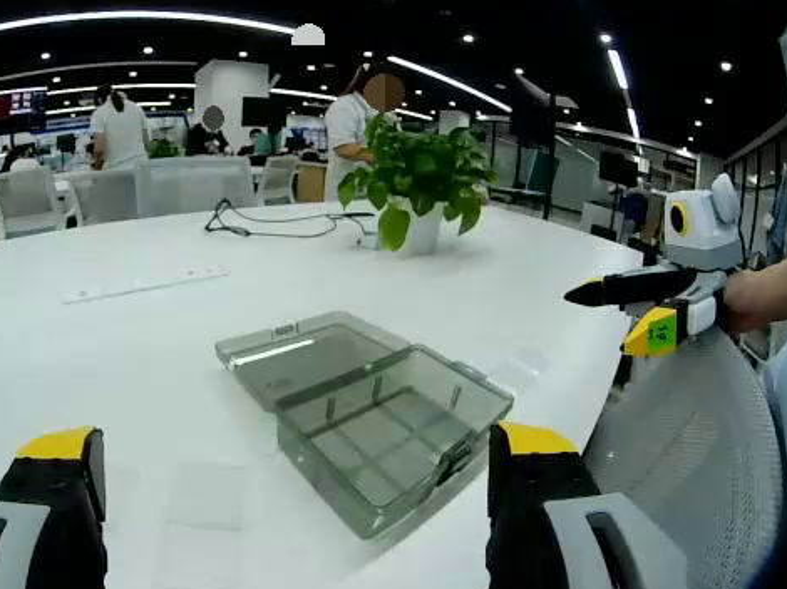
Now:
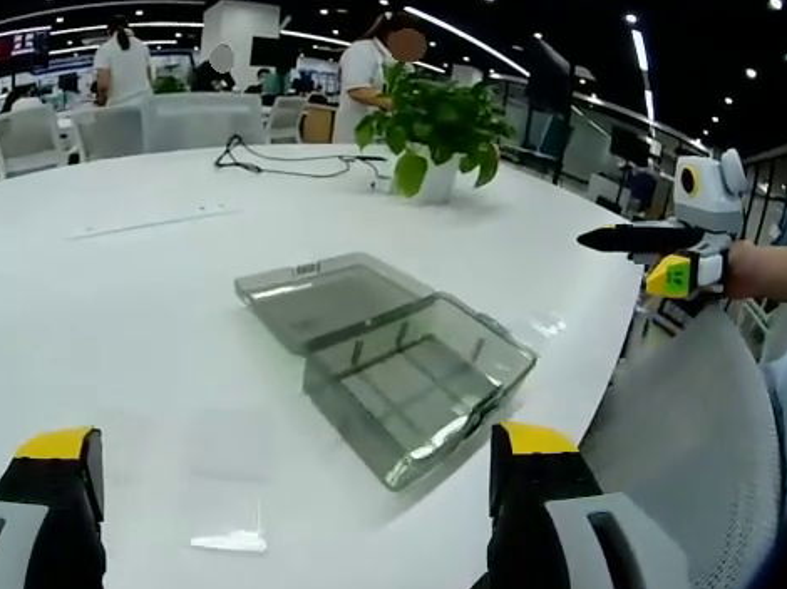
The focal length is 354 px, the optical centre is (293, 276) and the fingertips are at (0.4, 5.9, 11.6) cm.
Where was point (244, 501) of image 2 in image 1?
[223, 548]
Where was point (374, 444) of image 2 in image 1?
[344, 497]
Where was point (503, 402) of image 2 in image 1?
[476, 448]
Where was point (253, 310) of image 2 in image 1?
[232, 371]
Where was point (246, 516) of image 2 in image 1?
[225, 561]
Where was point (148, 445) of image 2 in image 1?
[133, 495]
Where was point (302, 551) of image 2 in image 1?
out of view
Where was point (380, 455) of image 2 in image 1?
[351, 507]
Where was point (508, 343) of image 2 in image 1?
[484, 389]
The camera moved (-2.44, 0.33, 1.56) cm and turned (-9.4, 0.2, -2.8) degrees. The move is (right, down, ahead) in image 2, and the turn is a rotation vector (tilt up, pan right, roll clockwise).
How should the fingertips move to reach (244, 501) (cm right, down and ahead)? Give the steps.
Match in image 1: (223, 548)
Lens distortion: too large to triangulate
Depth ≈ 17.7 cm
Right of the camera ≈ -2.9 cm
Down from the camera ≈ 13.3 cm
From the fingertips = (right, down, depth) − fingertips = (-2.9, 13.3, 17.7) − (0.4, 5.9, 11.6) = (-3.3, 7.4, 6.1) cm
Would closing now pinch that exact spot? no
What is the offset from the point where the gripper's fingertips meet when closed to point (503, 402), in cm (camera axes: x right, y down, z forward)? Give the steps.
Match in image 1: (476, 448)
Lens distortion: too large to triangulate
Depth ≈ 22.2 cm
Right of the camera ≈ 15.9 cm
Down from the camera ≈ 9.6 cm
From the fingertips = (right, down, depth) − fingertips = (15.9, 9.6, 22.2) − (0.4, 5.9, 11.6) = (15.5, 3.7, 10.6) cm
Would closing now pinch that exact spot? no
